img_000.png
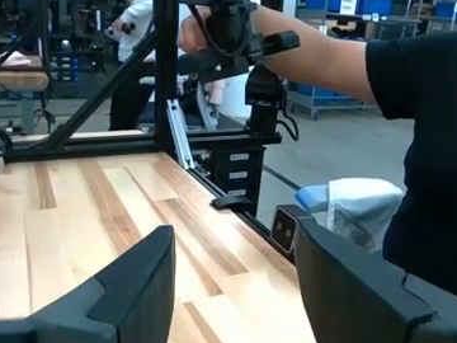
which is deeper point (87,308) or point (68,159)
It would be point (68,159).
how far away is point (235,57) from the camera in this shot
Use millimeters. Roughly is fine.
Looks like 496 mm.
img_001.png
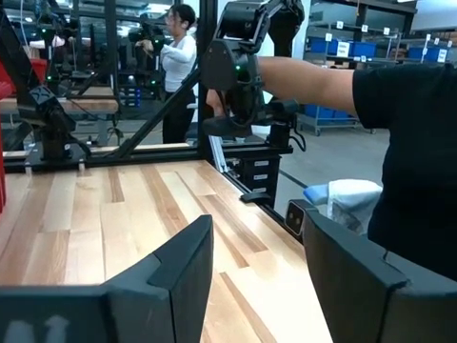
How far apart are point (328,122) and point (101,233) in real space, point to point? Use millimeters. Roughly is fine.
That's roughly 5464 mm.
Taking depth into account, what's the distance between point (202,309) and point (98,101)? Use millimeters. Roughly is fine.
Approximately 2019 mm.
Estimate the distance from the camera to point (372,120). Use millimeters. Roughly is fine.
Around 570 mm.
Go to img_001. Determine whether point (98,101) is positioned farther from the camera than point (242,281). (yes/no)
Yes.
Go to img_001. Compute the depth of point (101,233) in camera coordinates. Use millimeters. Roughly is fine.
Depth: 472 mm.
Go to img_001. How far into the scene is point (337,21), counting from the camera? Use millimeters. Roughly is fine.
Looks like 5001 mm.
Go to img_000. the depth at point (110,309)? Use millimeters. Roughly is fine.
61 mm from the camera.
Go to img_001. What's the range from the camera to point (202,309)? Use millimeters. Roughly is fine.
Maybe 83 mm.
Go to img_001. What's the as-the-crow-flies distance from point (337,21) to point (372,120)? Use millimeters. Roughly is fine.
Close to 5241 mm.
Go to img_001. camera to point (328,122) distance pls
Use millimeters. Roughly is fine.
5476 mm, roughly.
